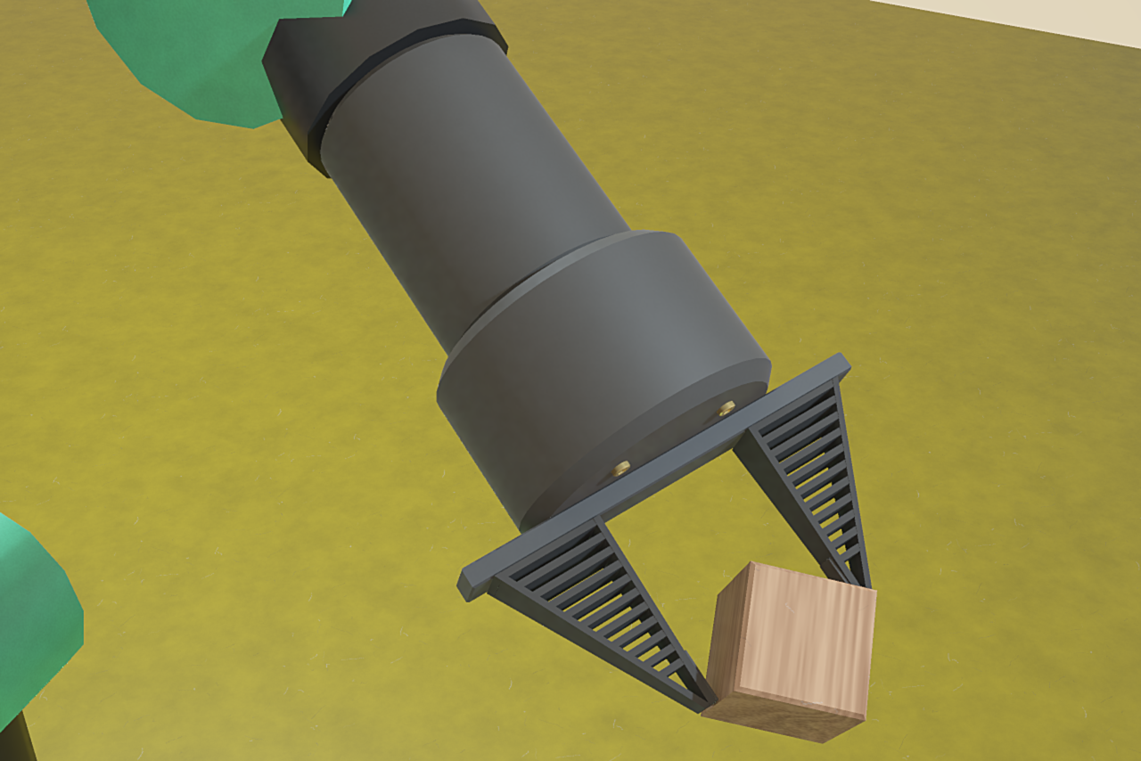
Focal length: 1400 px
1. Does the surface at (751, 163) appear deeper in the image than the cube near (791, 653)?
yes
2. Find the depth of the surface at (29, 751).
approximately 57 cm
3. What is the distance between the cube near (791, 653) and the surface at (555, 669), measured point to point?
approximately 176 cm
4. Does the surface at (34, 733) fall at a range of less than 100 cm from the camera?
no
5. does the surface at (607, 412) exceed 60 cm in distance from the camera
no
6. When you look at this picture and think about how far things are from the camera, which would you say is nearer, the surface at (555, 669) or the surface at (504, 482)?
the surface at (504, 482)
